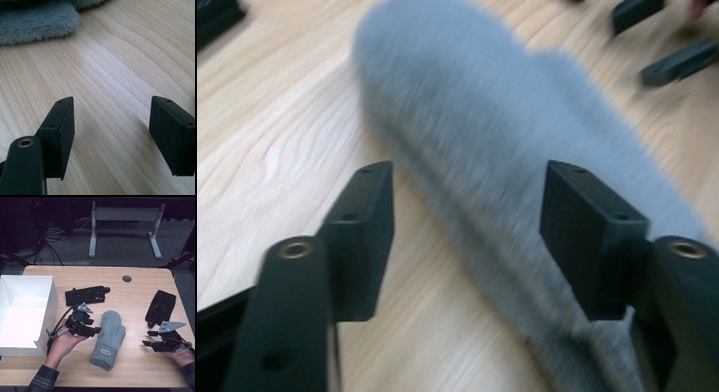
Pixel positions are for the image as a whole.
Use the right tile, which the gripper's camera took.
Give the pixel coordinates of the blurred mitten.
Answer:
(508, 139)

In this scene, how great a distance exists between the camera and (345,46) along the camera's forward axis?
21.4 centimetres

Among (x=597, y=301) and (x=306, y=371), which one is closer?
(x=306, y=371)

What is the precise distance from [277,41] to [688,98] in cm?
28.9

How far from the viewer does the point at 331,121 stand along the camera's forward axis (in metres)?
0.193

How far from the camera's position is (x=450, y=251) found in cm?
18.2

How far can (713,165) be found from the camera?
0.250 metres

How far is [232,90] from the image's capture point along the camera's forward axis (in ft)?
0.609

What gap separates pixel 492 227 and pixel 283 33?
170mm

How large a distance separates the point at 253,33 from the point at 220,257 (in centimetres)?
13.2

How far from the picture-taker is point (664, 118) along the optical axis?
257mm

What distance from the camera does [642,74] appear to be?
23.8 cm

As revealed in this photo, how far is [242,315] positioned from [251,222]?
0.113 meters

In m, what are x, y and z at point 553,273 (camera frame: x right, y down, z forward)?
(0.042, 0.034, 0.159)

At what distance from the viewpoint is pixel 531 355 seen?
17.3 cm

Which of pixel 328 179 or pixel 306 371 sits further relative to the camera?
pixel 328 179

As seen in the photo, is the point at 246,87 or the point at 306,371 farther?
the point at 246,87

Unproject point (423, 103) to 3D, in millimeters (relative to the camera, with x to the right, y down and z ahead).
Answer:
(-17, -44, 169)
